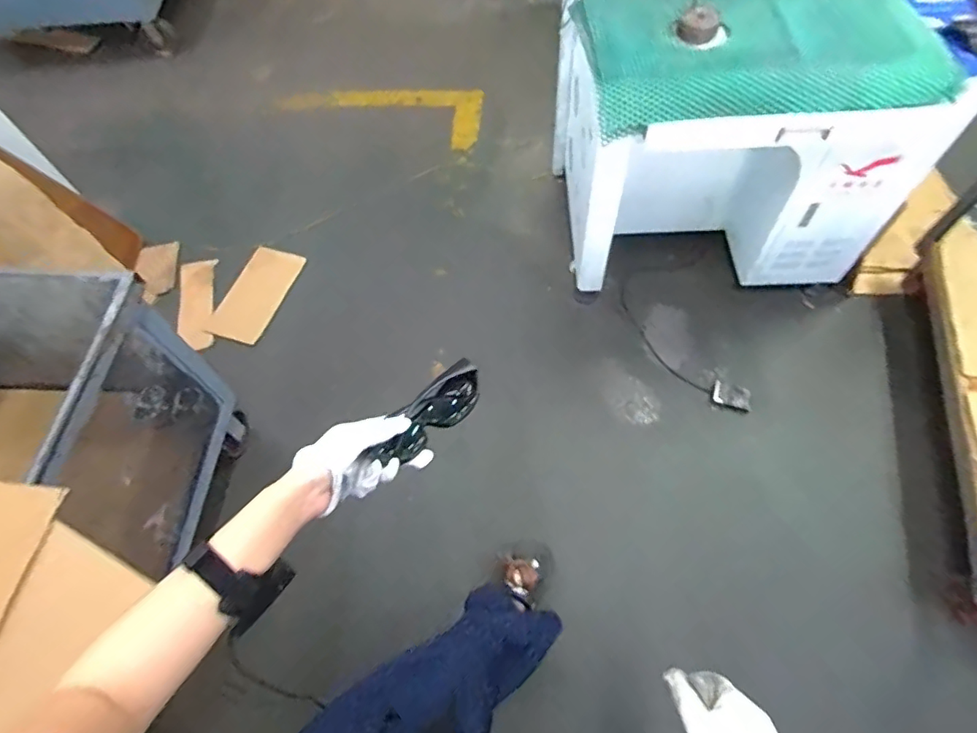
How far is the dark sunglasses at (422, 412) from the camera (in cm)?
57.4
